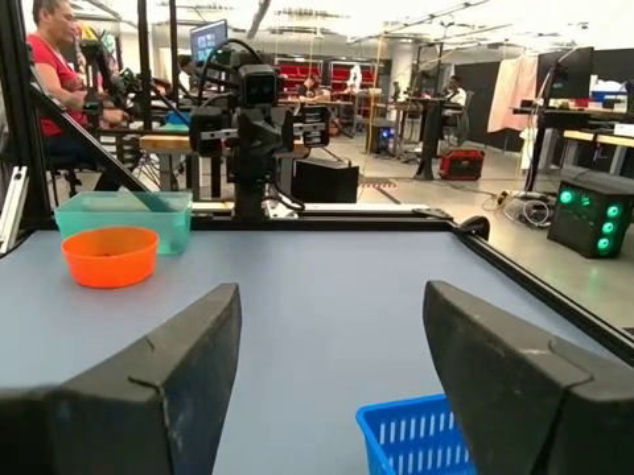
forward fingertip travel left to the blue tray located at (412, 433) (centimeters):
11.4
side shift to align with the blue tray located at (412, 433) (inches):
right: 2.7
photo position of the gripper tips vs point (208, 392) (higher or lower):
higher
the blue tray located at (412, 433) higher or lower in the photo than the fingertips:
lower
